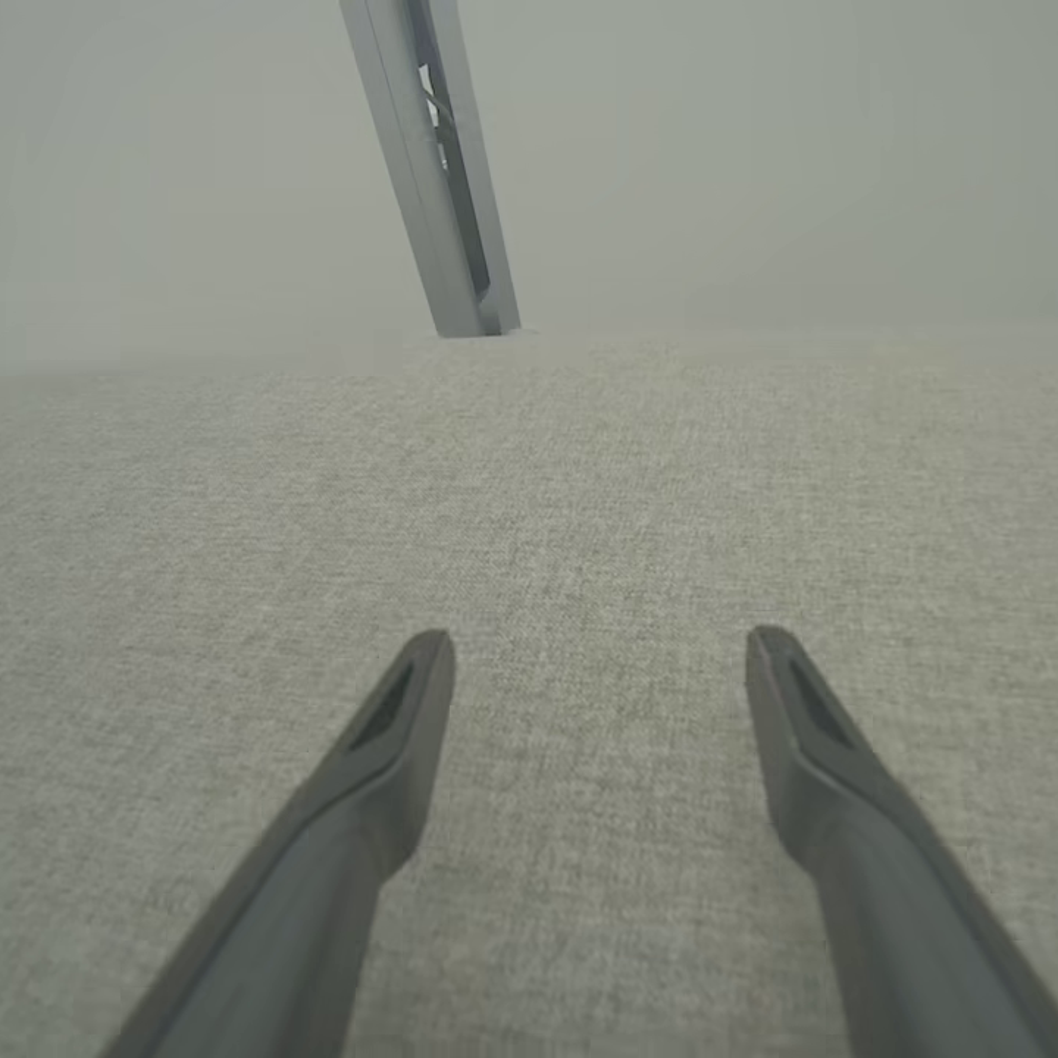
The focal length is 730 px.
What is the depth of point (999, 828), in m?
0.097
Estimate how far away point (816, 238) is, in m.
0.499
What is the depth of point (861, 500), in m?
0.160
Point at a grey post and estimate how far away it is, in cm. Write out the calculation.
Pixel: (437, 163)
Opposite edges: (388, 173), (486, 154)
Size in pixels = √((486 - 388)² + (173 - 154)²) = 100 px
Actual size ≈ 7.5 cm
Distance = focal length · actual size / size in pixels = 730 · 7.5 / 100 = 54.8 cm
